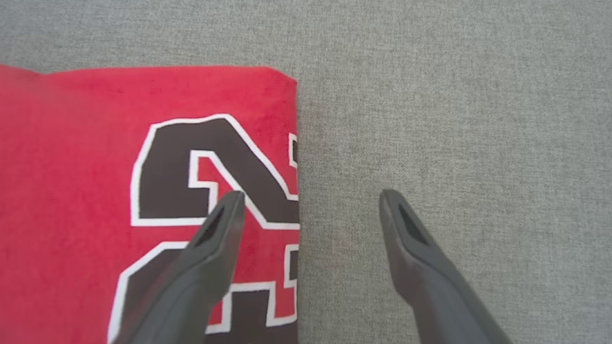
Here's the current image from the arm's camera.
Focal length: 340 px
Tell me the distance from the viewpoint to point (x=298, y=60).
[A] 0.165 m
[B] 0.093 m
[A]

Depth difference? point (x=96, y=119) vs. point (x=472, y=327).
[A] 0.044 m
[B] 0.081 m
[B]

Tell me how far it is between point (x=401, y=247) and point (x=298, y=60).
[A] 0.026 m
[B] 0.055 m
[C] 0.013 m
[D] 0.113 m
[D]

